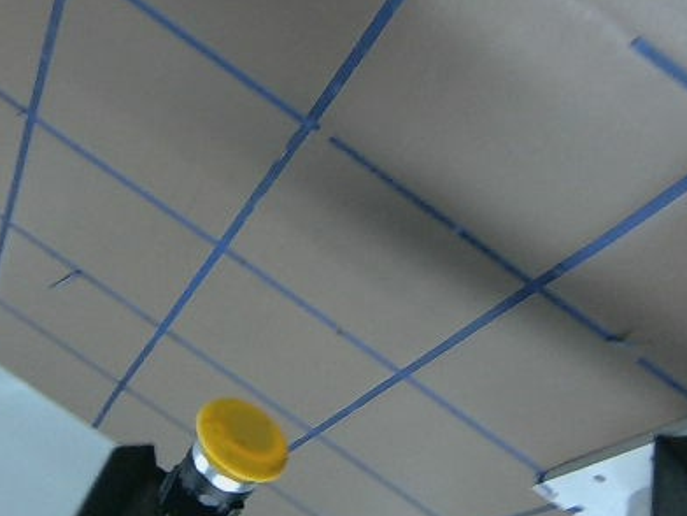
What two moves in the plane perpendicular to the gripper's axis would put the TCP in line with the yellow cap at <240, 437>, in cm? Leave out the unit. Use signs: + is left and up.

5.9, -9.5

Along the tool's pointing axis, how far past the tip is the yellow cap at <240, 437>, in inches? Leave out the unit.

8.5

